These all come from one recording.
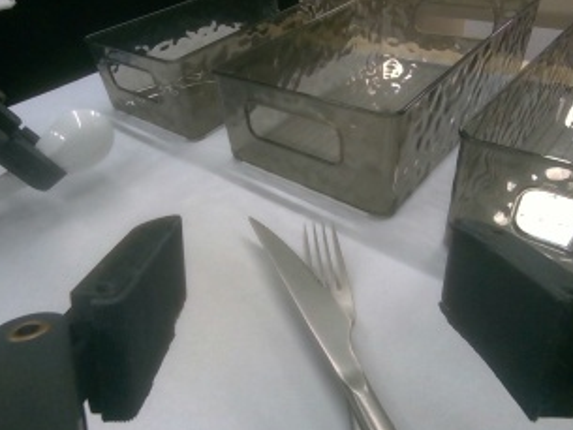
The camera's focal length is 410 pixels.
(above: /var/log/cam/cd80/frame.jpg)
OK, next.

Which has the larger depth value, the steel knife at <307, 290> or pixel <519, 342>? the steel knife at <307, 290>
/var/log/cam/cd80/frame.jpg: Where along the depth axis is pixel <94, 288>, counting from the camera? around 0.068 m
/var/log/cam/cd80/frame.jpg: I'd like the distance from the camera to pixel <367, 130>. around 0.235 m
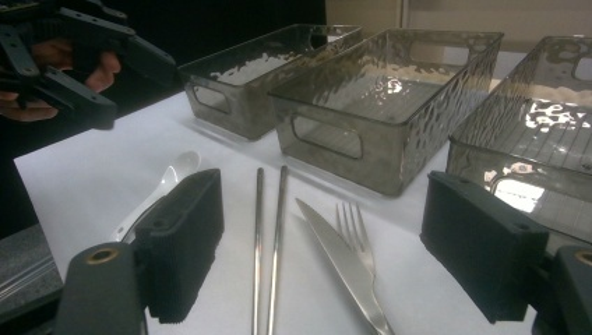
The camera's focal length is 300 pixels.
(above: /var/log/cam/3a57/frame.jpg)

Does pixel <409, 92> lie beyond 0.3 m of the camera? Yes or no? yes
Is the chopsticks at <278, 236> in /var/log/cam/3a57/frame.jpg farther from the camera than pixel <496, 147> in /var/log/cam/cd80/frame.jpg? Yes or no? yes
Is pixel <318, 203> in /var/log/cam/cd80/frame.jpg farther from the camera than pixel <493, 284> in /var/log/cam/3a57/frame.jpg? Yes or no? yes
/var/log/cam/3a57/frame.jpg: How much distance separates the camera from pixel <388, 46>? around 0.464 m
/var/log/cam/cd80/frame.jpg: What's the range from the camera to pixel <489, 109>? around 0.220 m
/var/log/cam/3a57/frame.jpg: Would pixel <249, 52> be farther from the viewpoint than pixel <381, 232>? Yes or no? yes
